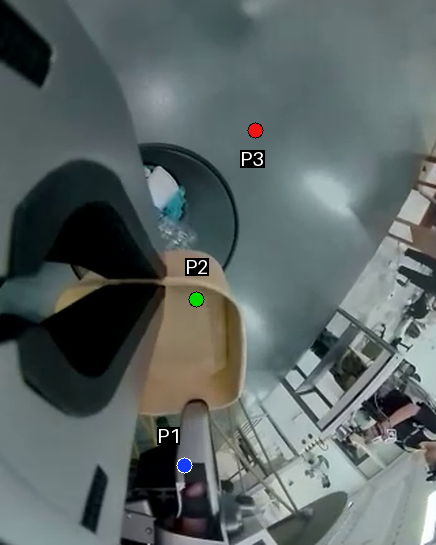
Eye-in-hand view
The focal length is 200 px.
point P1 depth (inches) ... 5.3
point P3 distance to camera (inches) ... 19.6
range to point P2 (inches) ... 6.4
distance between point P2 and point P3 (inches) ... 21.3
